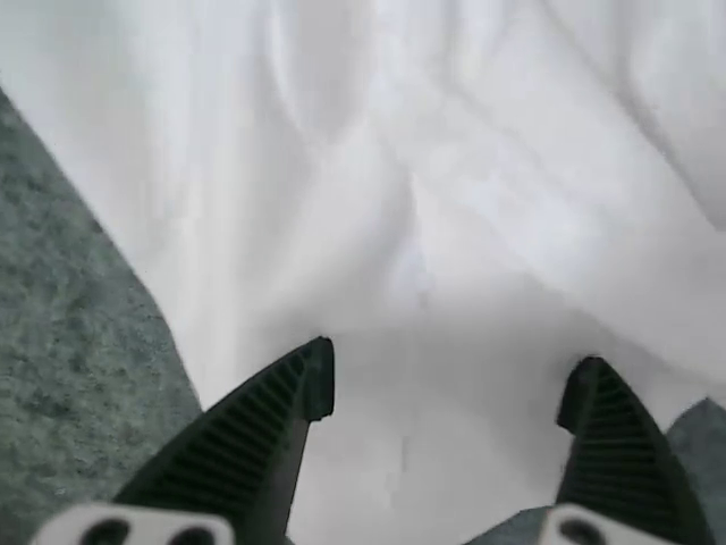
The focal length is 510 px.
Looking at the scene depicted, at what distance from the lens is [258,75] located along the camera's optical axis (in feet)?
0.39

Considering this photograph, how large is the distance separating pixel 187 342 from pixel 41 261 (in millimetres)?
47

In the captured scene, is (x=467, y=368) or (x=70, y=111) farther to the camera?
(x=467, y=368)

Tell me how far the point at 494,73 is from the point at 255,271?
0.08 m

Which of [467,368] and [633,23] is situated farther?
[467,368]

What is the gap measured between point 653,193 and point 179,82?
0.12 metres

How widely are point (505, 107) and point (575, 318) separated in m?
0.06

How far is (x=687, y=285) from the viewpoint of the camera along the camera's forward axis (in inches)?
5.36

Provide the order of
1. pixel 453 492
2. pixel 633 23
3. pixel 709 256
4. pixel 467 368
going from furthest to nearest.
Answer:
1. pixel 453 492
2. pixel 467 368
3. pixel 709 256
4. pixel 633 23

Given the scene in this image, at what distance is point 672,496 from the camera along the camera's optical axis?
0.260 feet

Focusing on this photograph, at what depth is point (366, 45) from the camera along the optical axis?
11.4 cm

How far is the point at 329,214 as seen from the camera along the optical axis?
0.435 ft

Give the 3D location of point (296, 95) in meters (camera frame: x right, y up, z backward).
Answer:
(-0.018, 0.041, -0.120)

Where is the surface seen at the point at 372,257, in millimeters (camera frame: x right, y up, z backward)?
(0, 4, -138)

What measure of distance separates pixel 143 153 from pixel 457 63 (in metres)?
0.08

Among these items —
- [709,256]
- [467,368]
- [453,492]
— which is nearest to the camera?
[709,256]

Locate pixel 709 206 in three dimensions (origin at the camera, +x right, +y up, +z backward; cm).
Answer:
(8.2, 1.6, -12.6)

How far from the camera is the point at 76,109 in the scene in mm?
125

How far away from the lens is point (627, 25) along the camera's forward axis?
0.11m

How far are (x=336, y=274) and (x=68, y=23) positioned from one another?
0.09m

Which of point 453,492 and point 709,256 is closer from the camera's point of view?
point 709,256

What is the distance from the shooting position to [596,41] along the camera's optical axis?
0.363ft

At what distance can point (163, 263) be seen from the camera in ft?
0.48
